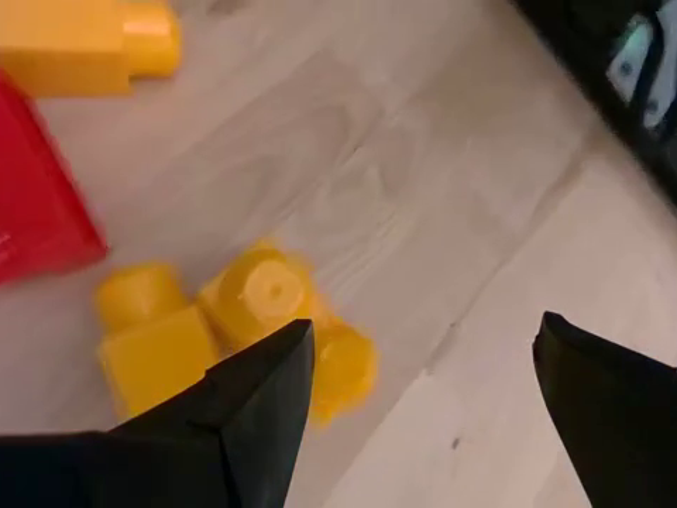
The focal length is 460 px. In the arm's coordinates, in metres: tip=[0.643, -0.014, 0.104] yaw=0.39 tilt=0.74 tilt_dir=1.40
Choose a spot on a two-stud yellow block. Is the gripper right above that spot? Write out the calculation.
Two-stud yellow block: pixel (158, 347)
Spot straight below the gripper: (346, 345)
Offset right in the picture ~ -0.057 m
Offset up in the picture ~ -0.002 m
Picture right, in the arm's axes = (cos(yaw), sin(yaw)) = (cos(0.39), sin(0.39)) = (0.925, 0.380)
Picture up, in the arm's axes = (-sin(yaw), cos(yaw)) = (-0.380, 0.925)
Move = offset right * picture right + offset up * picture up = -0.057 * (0.925, 0.380) + (-0.002) * (-0.380, 0.925) = (-0.052, -0.024) m
Target = tip + move = (0.643, -0.014) + (-0.052, -0.024) = (0.591, -0.038) m
Length of the move = sqrt((-0.052)**2 + (-0.024)**2) = 0.057 m
Lined up (within 0.02 m)? 0.057 >= 0.02, so no
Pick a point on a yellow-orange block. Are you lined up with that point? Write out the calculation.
Yellow-orange block: pixel (71, 47)
Spot straight below the gripper: (346, 345)
Offset right in the picture ~ -0.095 m
Offset up in the picture ~ 0.095 m
Picture right, in the arm's axes = (cos(yaw), sin(yaw)) = (cos(0.39), sin(0.39)) = (0.925, 0.380)
Picture up, in the arm's axes = (-sin(yaw), cos(yaw)) = (-0.380, 0.925)
Move = offset right * picture right + offset up * picture up = -0.095 * (0.925, 0.380) + 0.095 * (-0.380, 0.925) = (-0.124, 0.052) m
Target = tip + move = (0.643, -0.014) + (-0.124, 0.052) = (0.519, 0.038) m
Length of the move = sqrt((-0.124)**2 + 0.052**2) = 0.134 m
Lined up (within 0.02 m)? 0.134 >= 0.02, so no
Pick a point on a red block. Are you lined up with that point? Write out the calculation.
Red block: pixel (17, 232)
Spot straight below the gripper: (346, 345)
Offset right in the picture ~ -0.099 m
Offset up in the picture ~ 0.031 m
Picture right, in the arm's axes = (cos(yaw), sin(yaw)) = (cos(0.39), sin(0.39)) = (0.925, 0.380)
Picture up, in the arm's axes = (-sin(yaw), cos(yaw)) = (-0.380, 0.925)
Move = offset right * picture right + offset up * picture up = -0.099 * (0.925, 0.380) + 0.031 * (-0.380, 0.925) = (-0.103, -0.009) m
Target = tip + move = (0.643, -0.014) + (-0.103, -0.009) = (0.540, -0.023) m
Length of the move = sqrt((-0.103)**2 + (-0.009)**2) = 0.103 m
Lined up (within 0.02 m)? 0.103 >= 0.02, so no
